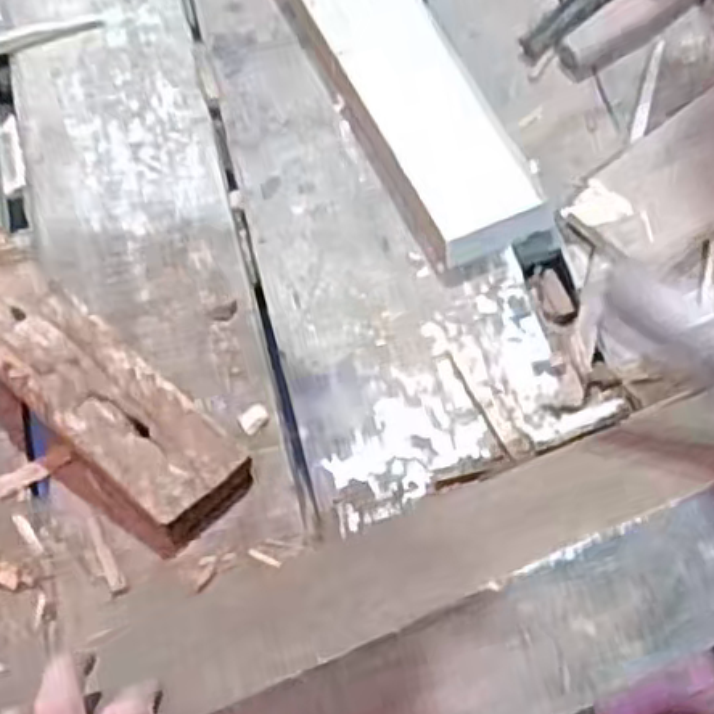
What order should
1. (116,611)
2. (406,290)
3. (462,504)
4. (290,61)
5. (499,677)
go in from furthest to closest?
(290,61) → (406,290) → (116,611) → (462,504) → (499,677)

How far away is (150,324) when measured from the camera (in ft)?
2.322

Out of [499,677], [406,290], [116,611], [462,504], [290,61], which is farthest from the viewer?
[290,61]

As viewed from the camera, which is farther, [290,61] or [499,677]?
[290,61]

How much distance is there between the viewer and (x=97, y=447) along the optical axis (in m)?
0.616

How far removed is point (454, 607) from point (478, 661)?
0.028 meters

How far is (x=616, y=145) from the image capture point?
74.5cm

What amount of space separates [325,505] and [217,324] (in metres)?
0.156

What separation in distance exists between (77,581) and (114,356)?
0.137 metres

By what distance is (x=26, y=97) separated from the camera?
0.825 metres

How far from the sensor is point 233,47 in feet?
2.731

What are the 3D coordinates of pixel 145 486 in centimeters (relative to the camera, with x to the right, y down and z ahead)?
(-12.2, 7.8, 60.9)

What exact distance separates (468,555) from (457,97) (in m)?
0.401

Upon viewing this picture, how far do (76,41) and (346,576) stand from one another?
0.544 m

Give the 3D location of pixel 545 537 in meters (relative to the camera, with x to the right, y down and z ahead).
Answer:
(0.085, 0.082, 0.442)

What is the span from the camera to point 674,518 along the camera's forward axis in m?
0.430

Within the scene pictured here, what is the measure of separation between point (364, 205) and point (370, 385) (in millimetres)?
147

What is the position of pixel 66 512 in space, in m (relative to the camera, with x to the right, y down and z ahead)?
(-0.177, 0.098, 0.647)

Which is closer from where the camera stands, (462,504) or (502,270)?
(462,504)

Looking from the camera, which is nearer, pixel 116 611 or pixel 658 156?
pixel 116 611

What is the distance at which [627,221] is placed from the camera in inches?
26.94

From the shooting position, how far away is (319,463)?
2.107 ft

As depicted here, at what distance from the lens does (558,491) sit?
49.2 cm
